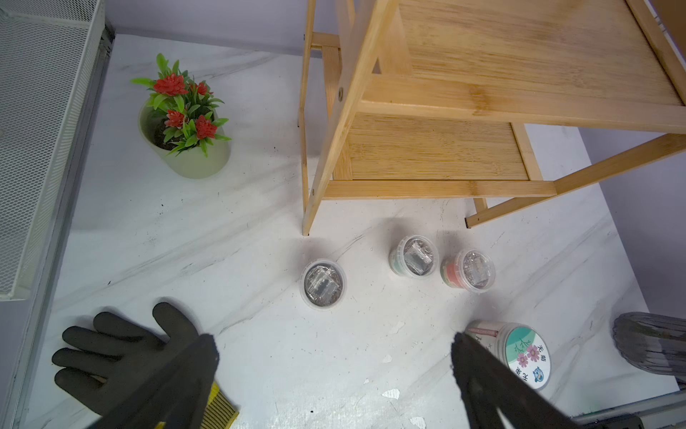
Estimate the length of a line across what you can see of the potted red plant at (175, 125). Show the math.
Real size ≈ 12.0 cm
Edge pixels: (152, 148), (210, 91)
Size in pixels = √((210 − 152)² + (148 − 91)²) = 81 px
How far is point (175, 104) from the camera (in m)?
0.31
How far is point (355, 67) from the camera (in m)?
0.11
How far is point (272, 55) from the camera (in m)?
0.53
